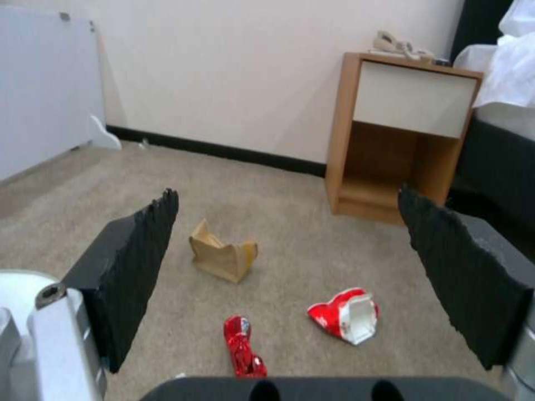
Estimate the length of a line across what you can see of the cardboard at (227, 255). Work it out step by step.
Actual size ~ 16.8 cm
Edges: (189, 238), (251, 266)
Apparent size = sqrt((251 - 189)**2 + (266 - 238)**2) = 68 px
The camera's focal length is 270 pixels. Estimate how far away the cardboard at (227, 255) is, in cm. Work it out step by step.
Depth = focal length * actual size / apparent size = 270 * 16.8 / 68 = 66.7 cm
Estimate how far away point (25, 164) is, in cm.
98.5
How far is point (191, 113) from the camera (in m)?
1.344
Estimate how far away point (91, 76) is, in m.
1.268
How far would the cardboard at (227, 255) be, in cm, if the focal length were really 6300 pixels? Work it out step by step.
Depth = focal length * actual size / apparent size = 6300 * 16.8 / 68 = 1556.5 cm
